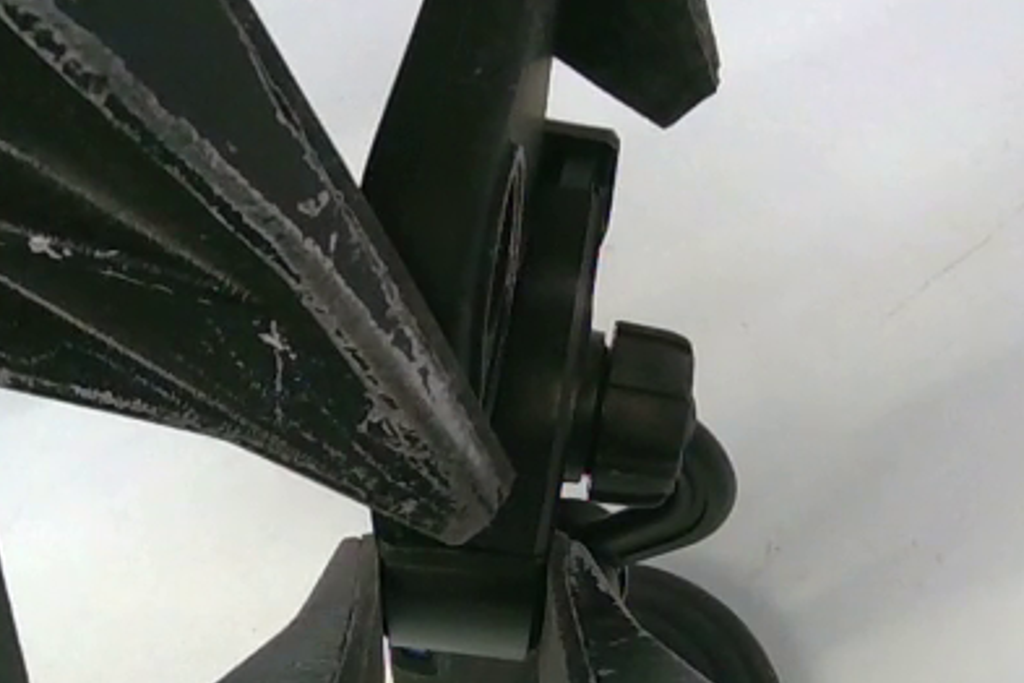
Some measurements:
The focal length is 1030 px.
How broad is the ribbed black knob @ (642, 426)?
1.4 cm
